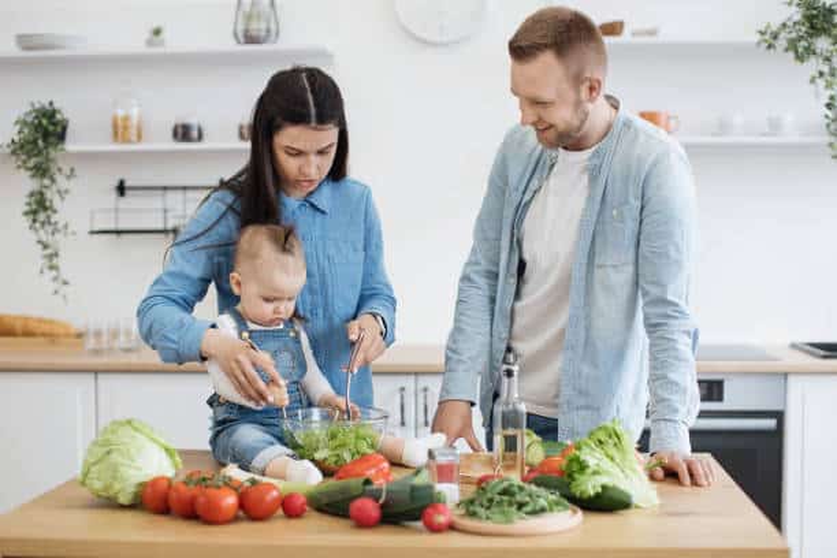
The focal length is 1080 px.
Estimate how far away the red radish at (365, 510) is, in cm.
166.3
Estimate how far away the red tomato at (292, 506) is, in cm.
172.9
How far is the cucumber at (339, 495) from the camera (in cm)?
171.7
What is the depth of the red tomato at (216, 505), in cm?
167.6
